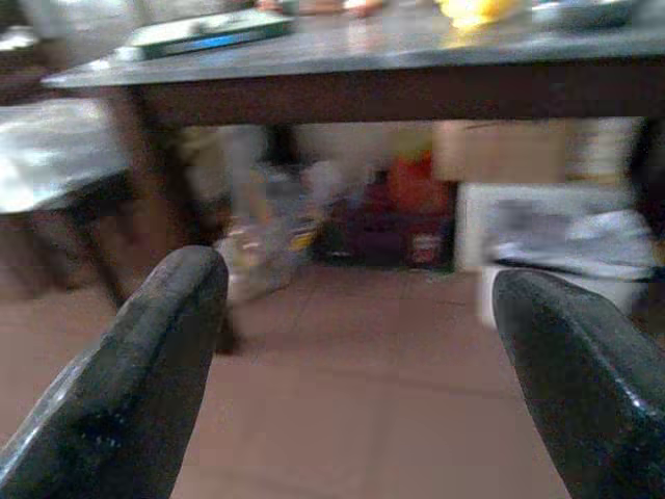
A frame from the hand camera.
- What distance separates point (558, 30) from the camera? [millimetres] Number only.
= 521
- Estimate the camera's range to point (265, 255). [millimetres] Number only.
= 1193
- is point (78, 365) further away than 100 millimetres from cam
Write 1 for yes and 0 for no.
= 0
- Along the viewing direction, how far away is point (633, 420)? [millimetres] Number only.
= 59
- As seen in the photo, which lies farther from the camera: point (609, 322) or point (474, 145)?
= point (474, 145)
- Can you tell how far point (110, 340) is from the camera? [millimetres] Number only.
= 65
